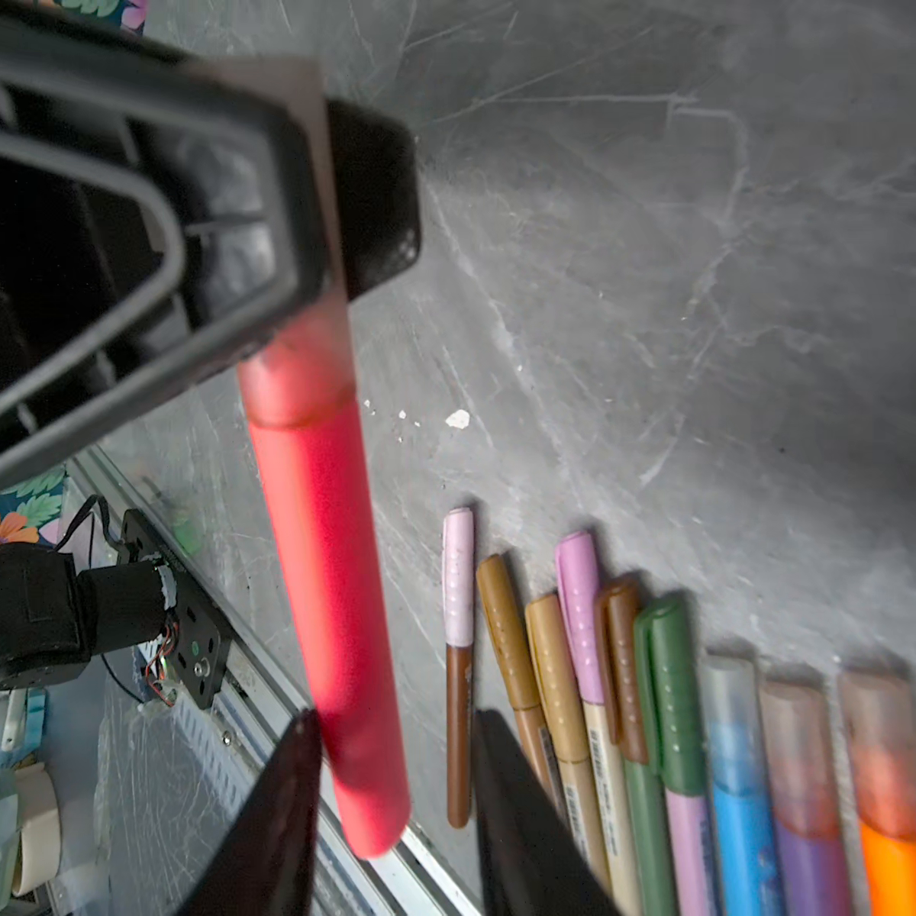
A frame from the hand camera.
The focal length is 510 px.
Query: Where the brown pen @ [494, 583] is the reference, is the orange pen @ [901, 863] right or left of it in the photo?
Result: right
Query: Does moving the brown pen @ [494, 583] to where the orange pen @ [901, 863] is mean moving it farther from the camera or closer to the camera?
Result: closer
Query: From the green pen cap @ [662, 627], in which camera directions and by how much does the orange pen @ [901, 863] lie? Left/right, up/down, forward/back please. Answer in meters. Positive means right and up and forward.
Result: (0.044, -0.047, -0.038)
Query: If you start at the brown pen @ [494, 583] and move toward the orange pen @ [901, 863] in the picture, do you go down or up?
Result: down
